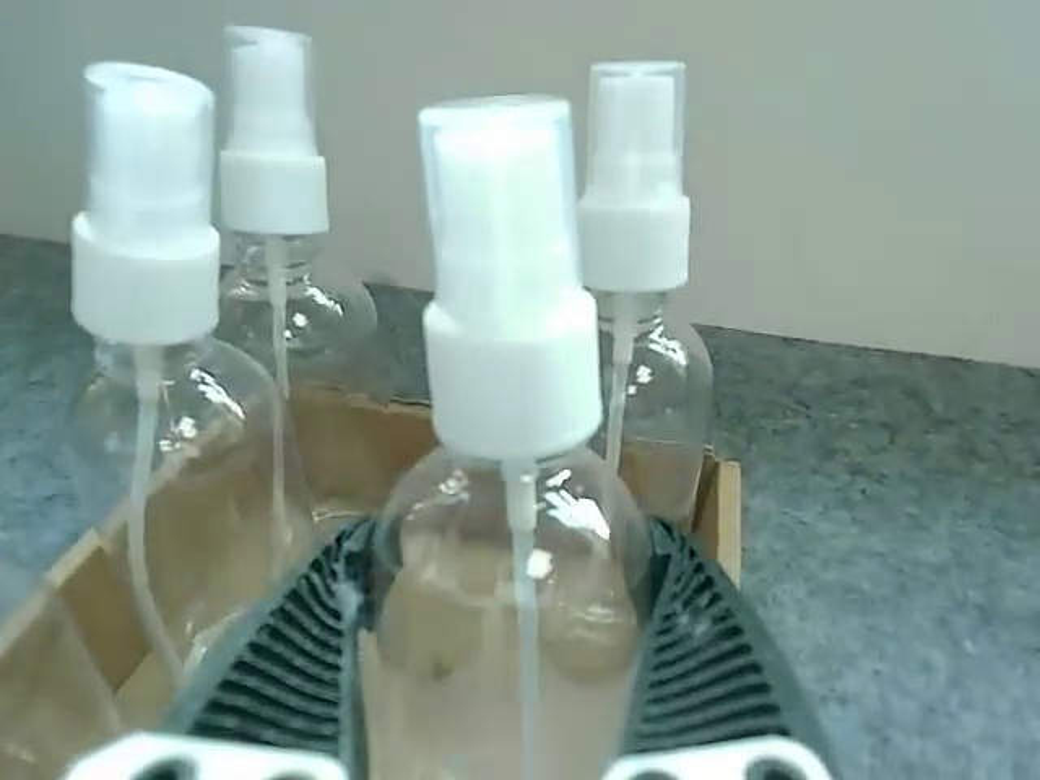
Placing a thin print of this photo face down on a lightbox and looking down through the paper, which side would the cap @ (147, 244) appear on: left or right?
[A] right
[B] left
[A]
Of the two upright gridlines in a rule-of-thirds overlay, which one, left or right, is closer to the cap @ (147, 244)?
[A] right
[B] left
[B]
